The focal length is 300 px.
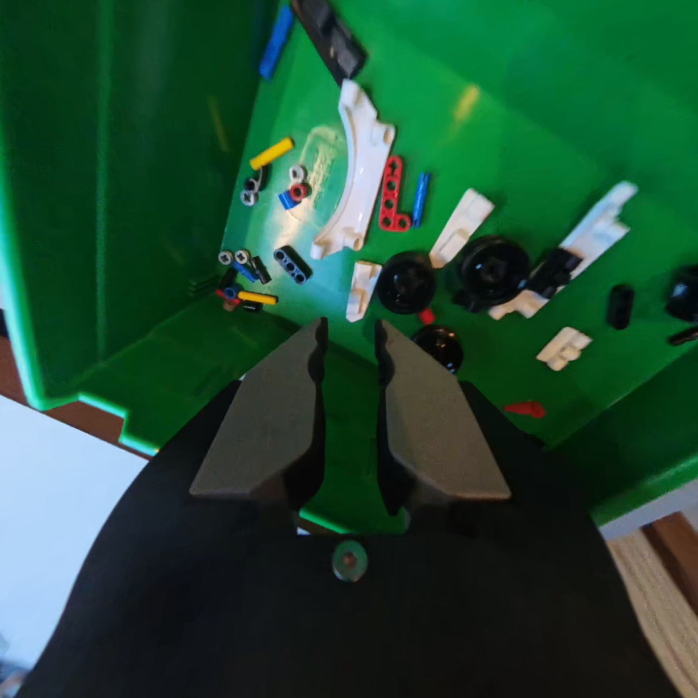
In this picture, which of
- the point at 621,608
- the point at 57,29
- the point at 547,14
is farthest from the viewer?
the point at 547,14

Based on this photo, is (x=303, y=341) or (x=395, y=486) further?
(x=303, y=341)

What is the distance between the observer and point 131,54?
8.5cm

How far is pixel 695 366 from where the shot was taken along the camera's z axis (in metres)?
0.162

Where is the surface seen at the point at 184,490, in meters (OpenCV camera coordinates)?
(-0.035, 0.030, 0.064)

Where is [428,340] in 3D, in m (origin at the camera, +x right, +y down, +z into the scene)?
(0.047, -0.004, 0.178)

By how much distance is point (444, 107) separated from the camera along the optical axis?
0.131 meters

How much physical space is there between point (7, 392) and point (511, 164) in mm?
287

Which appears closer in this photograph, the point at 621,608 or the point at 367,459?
the point at 621,608

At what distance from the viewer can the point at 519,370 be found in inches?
7.50

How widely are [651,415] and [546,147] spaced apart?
15.9 cm

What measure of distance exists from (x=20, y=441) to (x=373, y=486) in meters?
0.225

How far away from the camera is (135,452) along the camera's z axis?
0.178 metres

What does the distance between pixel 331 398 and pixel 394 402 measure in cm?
9.0

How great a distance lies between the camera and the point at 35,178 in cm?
7.9

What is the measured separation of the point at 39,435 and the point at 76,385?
0.104 metres

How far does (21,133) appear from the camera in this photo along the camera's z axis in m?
0.073

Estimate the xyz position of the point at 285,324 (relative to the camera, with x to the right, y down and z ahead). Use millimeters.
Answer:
(-41, -15, 198)

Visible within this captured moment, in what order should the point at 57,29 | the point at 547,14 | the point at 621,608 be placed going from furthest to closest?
the point at 547,14 > the point at 57,29 > the point at 621,608

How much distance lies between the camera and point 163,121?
0.104 metres

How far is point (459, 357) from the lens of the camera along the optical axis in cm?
17.6

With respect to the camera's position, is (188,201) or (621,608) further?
(188,201)

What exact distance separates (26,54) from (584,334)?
0.233 meters
